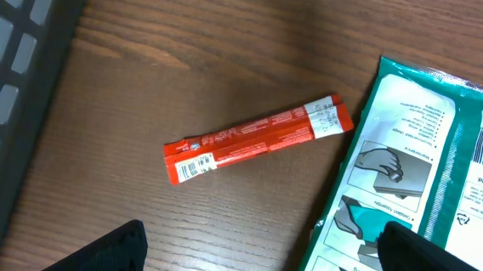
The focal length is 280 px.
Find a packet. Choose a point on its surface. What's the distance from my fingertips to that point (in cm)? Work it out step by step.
Where the fingertips would meet: at (257, 236), depth ≈ 9.5 cm
Packet: at (196, 155), depth ≈ 22.5 cm
Ahead = object depth − fingertip depth = 22.5 − 9.5 = 13.0 cm
Right of the fingertips ≈ -5.1 cm
Down from the fingertips ≈ -2.0 cm
Distance = √(ahead² + right² + down²) = √(13.0² + (-5.1)² + (-2.0)²) = 14.1 cm
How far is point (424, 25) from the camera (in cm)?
25.0
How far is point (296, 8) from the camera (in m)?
0.248
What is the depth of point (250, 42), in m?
0.244
